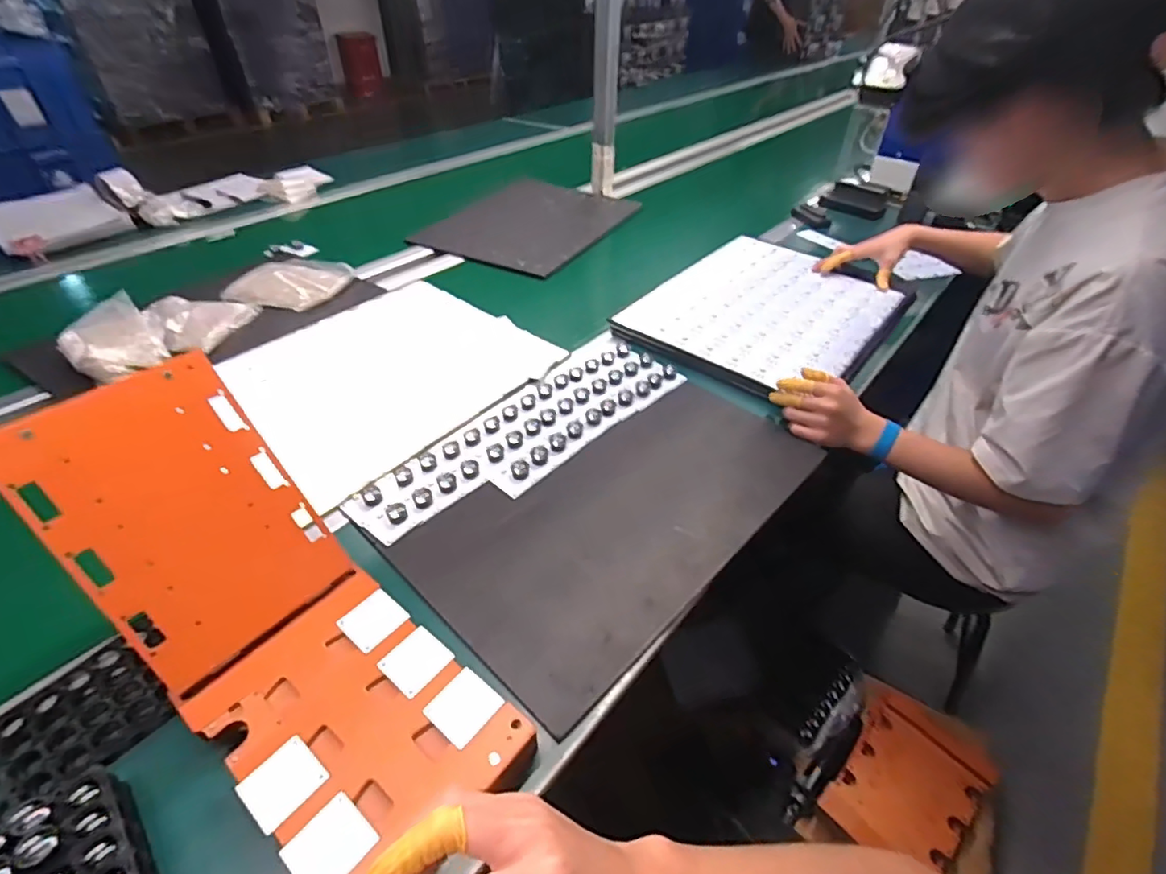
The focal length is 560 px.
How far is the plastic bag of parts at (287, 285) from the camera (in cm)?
103.2
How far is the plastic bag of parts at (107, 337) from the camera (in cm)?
82.9
